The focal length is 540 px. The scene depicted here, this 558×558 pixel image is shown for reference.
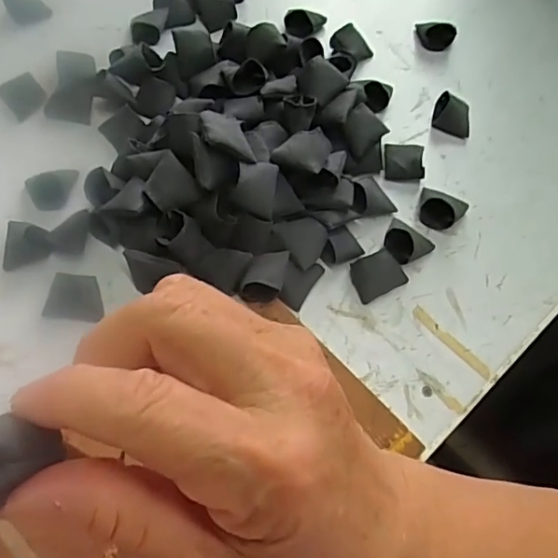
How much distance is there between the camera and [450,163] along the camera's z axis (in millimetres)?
503

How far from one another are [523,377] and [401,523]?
30.38 inches

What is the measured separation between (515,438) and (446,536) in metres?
0.805

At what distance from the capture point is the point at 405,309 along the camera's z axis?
432mm

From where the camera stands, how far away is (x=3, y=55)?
1.760 feet

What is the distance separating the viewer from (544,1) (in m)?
0.629

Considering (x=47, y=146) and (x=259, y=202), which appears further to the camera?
(x=47, y=146)

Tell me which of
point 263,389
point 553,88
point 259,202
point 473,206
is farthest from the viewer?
point 553,88

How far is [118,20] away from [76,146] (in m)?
0.170

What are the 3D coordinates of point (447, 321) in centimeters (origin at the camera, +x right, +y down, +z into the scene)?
(13.5, 3.4, 43.1)

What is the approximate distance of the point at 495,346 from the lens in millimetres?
423

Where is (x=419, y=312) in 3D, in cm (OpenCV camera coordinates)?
(11.3, 2.7, 43.2)

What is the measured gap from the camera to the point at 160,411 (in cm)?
12.1

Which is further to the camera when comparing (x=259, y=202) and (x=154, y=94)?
(x=154, y=94)

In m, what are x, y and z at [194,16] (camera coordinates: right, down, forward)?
(-0.090, -0.278, 0.570)

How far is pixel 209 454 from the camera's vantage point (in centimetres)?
11.8

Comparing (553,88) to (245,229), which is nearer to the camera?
(245,229)

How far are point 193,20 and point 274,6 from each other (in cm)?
9.5

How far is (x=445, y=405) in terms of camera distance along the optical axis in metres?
0.398

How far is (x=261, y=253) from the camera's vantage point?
0.420m

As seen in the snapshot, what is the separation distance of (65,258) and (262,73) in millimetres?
232

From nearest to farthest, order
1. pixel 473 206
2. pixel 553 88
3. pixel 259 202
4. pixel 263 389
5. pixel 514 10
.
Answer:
1. pixel 263 389
2. pixel 259 202
3. pixel 473 206
4. pixel 553 88
5. pixel 514 10

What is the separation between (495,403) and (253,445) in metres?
0.885
